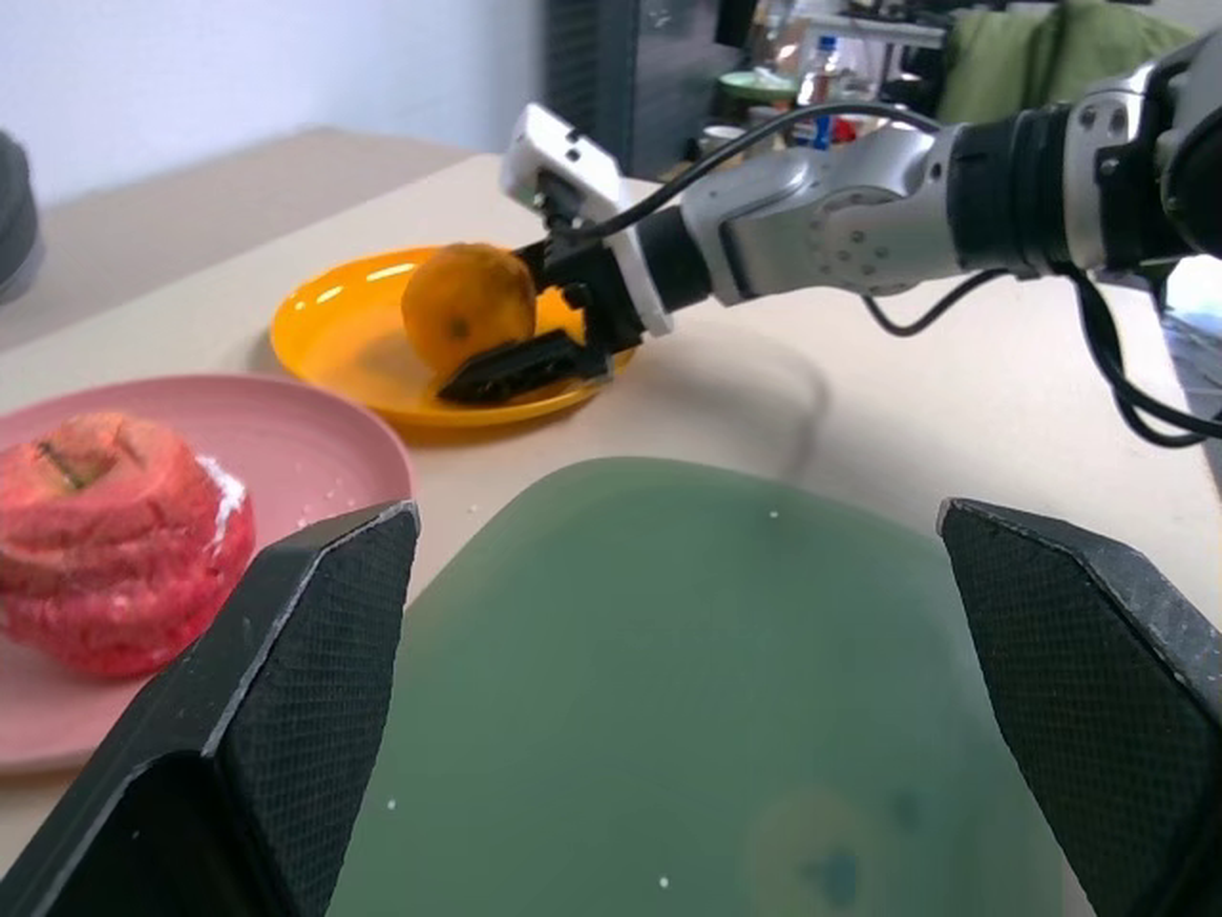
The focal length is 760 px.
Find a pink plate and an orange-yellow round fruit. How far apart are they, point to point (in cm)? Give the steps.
Pink plate: pixel (312, 453), depth: about 33.2 cm
Orange-yellow round fruit: pixel (468, 300), depth: about 36.2 cm
Difference across the image: about 9.8 cm
Depth difference = 36.2 - 33.2 = 3.0 cm
Straight-line distance = sqrt(difference across the image^2 + depth difference^2) = sqrt(9.8^2 + 3.0^2) = 10.2 cm
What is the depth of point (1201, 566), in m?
0.309
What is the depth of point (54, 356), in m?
0.406
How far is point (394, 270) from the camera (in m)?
0.477
